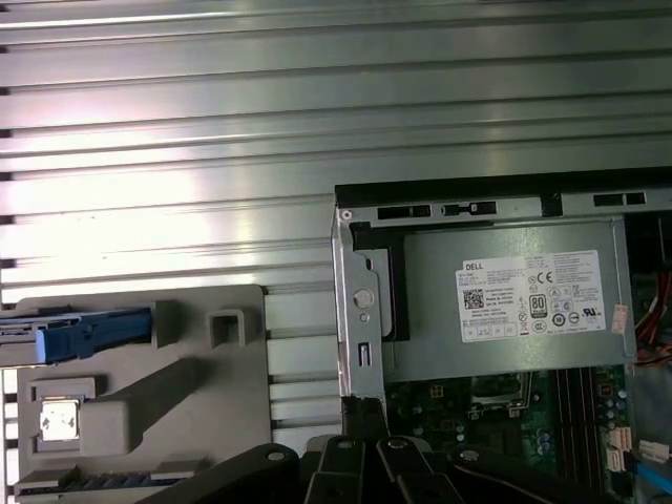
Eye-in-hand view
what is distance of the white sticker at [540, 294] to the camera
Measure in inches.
The white sticker at [540, 294] sits about 8.6 in away.
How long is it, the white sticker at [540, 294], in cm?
That's around 7.7 cm.
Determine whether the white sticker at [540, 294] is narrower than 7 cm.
Yes.
